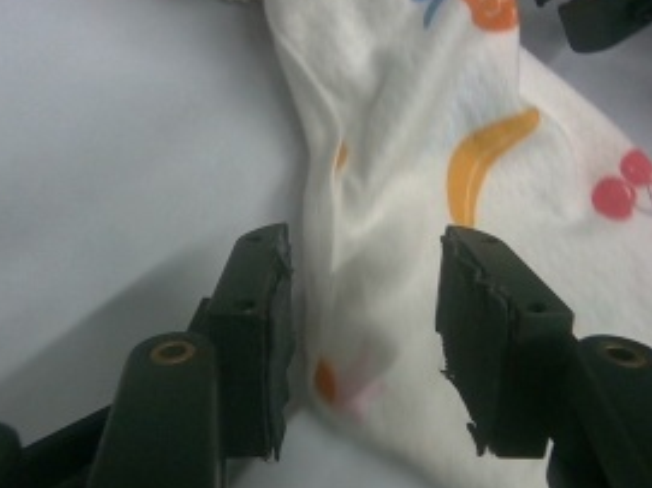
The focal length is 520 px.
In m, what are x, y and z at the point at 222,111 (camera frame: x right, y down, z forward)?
(-0.029, -0.037, 0.147)

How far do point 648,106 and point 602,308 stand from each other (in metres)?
0.119

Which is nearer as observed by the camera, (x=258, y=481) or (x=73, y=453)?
(x=73, y=453)

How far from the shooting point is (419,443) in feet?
0.431

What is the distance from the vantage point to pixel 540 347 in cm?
7.4

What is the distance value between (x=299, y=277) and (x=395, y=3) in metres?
0.077

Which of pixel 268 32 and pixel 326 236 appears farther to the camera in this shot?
pixel 268 32

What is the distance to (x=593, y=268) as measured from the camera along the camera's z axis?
17.9 cm

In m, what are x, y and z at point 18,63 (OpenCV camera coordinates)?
(-0.077, -0.045, 0.129)

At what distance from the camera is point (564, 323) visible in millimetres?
74

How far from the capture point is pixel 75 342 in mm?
111

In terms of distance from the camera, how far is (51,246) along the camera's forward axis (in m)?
0.116

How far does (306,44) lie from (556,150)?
0.100 metres

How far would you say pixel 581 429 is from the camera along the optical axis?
69 millimetres

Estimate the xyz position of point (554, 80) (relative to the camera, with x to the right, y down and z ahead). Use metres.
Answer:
(0.089, -0.064, 0.205)

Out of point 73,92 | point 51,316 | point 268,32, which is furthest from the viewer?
point 268,32

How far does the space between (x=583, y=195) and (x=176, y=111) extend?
0.142 metres

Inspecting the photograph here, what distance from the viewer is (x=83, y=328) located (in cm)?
11.3

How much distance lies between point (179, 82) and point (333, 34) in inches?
1.75

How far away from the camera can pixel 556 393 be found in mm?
76

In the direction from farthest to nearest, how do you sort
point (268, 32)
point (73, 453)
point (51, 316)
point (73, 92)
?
1. point (268, 32)
2. point (73, 92)
3. point (51, 316)
4. point (73, 453)

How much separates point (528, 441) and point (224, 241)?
3.30 inches

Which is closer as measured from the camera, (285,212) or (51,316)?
(51,316)
